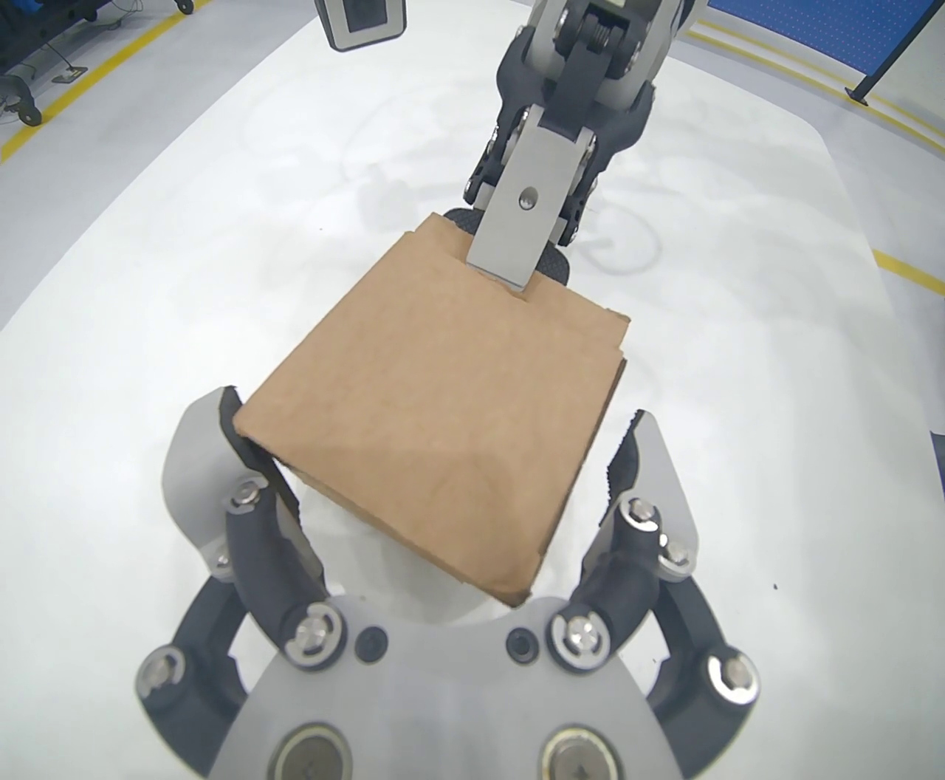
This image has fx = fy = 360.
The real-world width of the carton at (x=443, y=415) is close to 3 in.
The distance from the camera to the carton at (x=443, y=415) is 4 in.
